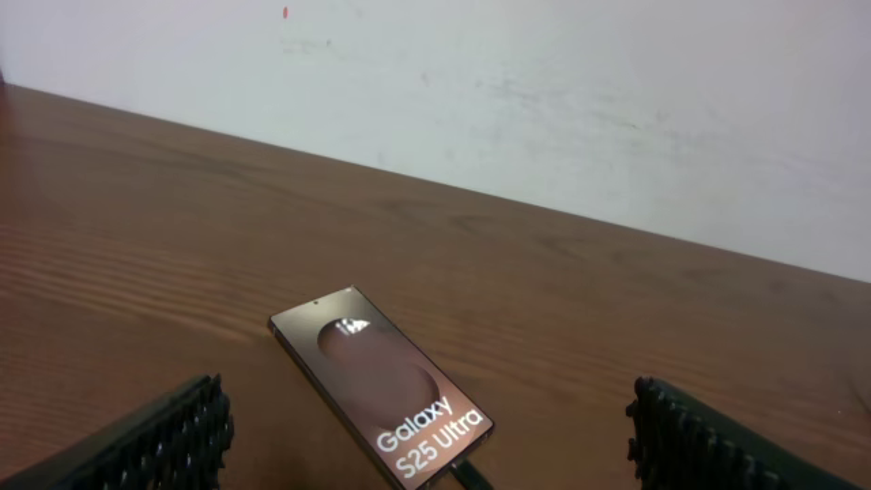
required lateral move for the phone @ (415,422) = left
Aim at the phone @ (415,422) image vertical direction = down
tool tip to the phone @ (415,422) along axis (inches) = 5.0
